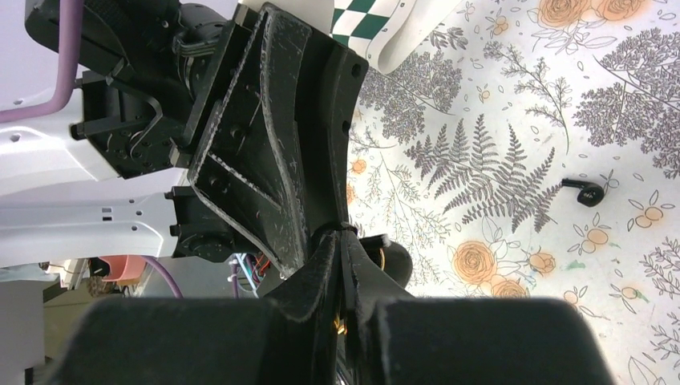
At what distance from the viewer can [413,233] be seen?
1.199 ft

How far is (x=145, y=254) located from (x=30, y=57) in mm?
364

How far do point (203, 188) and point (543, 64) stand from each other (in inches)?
11.66

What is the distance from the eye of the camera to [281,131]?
0.160 meters

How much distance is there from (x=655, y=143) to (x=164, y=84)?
0.347m

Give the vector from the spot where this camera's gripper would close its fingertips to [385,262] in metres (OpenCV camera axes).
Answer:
(0.019, 0.011, 0.004)

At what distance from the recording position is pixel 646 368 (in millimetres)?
236

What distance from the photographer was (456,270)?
1.084 feet

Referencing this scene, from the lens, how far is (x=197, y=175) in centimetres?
17.9

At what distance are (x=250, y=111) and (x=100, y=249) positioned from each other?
0.292 metres

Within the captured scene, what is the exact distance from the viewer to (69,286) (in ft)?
3.999

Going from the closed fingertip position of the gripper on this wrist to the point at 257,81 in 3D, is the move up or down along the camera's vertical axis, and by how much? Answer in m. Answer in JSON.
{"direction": "up", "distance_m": 0.073}

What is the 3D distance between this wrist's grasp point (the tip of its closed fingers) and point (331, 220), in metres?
0.028

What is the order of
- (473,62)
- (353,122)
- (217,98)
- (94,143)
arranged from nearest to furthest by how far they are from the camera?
(217,98)
(94,143)
(473,62)
(353,122)

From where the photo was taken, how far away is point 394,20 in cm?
40.2

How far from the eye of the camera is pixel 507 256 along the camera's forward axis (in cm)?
30.2

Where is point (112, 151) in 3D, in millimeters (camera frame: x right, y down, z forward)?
(-166, -33, 248)

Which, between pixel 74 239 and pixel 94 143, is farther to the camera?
pixel 74 239

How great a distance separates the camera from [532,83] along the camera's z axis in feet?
1.000

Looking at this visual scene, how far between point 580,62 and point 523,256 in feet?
0.546

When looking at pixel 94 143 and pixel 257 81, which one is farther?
pixel 94 143

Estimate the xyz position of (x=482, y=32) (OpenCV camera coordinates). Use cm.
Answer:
(13.7, -16.2, 34.0)

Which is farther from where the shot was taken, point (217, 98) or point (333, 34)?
point (333, 34)

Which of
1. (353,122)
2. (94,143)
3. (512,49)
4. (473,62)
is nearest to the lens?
(94,143)

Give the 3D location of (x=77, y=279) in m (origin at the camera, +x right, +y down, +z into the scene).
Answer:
(-0.970, 0.303, 1.250)

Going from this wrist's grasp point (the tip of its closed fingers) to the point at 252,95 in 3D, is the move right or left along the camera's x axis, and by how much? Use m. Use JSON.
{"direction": "left", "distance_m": 0.044}

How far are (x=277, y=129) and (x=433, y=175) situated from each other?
0.235 m
